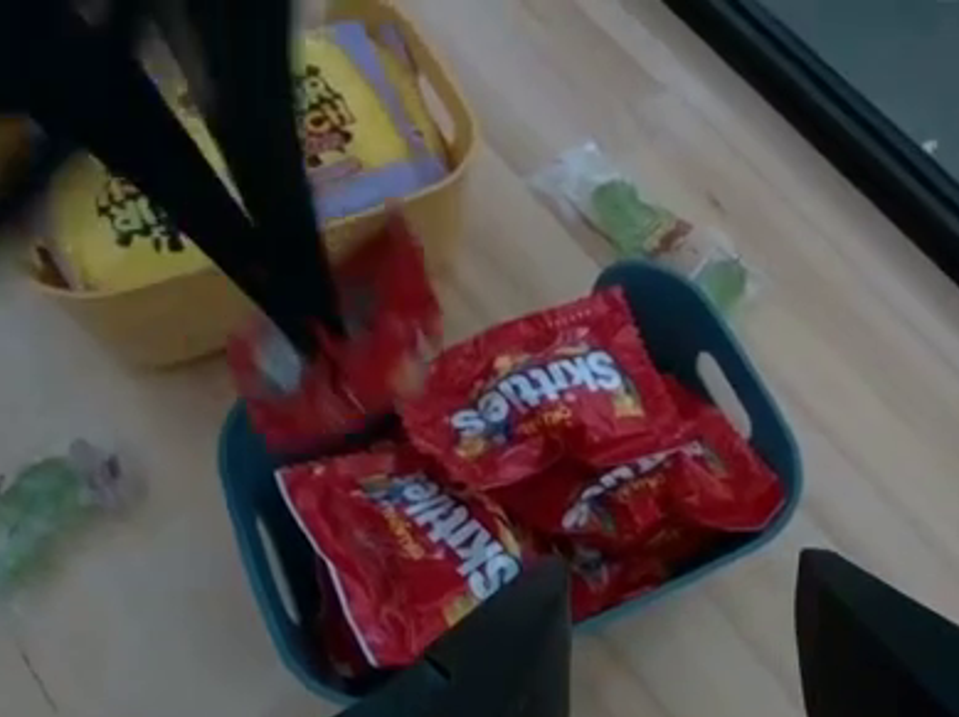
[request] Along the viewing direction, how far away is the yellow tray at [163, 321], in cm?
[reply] Approximately 25.7 centimetres.
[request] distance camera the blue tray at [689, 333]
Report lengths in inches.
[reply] Approximately 10.5 inches.
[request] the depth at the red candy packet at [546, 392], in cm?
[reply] Approximately 23.6 centimetres.
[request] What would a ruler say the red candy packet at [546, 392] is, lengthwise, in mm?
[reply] Approximately 79 millimetres.
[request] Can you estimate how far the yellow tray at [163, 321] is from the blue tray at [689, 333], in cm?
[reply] Approximately 17.0 centimetres.
